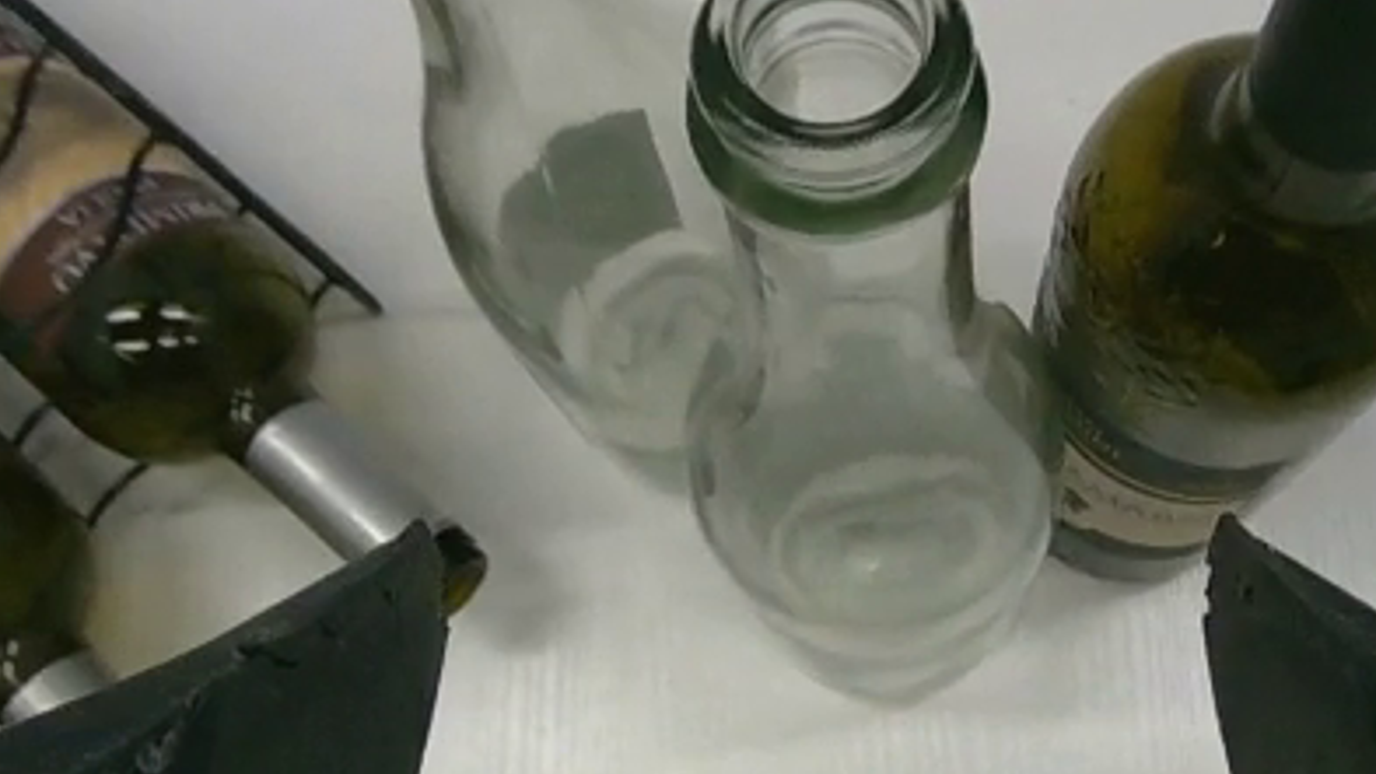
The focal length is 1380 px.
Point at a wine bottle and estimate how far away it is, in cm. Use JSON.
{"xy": [78, 232], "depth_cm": 37.1}
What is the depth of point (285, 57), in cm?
48.4
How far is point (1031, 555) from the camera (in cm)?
28.3
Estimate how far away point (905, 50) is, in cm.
13.8
